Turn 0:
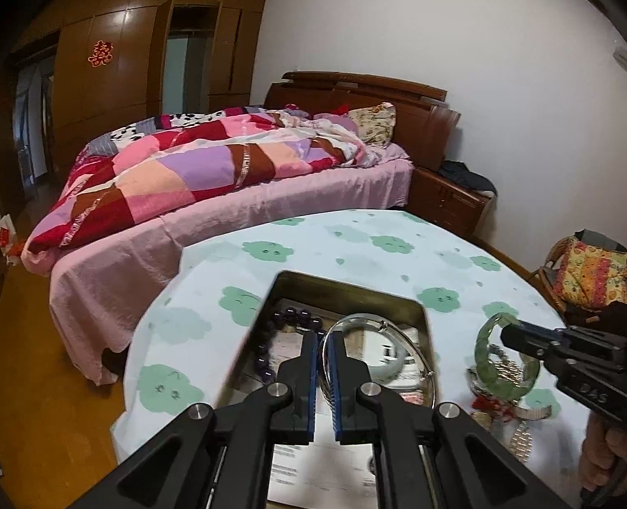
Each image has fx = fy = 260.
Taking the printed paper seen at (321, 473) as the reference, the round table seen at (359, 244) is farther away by 25 cm.
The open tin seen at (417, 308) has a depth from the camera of 23 cm.
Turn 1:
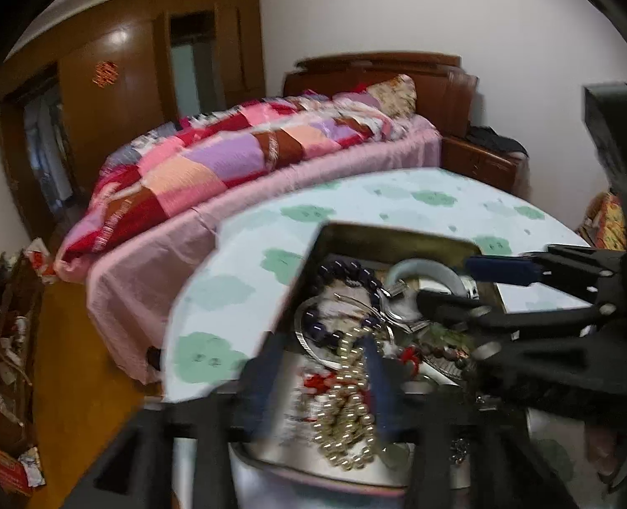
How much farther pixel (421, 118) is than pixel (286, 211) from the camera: 112 cm.
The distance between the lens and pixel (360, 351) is 15 cm.
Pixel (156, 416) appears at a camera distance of 6 cm.
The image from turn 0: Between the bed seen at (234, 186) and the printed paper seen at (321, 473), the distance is 85 cm.
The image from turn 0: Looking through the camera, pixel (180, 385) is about 16 cm away.
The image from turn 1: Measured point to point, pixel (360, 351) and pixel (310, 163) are 89 cm apart.
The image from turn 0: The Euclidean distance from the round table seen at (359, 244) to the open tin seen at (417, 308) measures 16 cm.
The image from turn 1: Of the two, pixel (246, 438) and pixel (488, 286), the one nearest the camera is pixel (246, 438).
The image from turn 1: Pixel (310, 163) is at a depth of 94 cm.
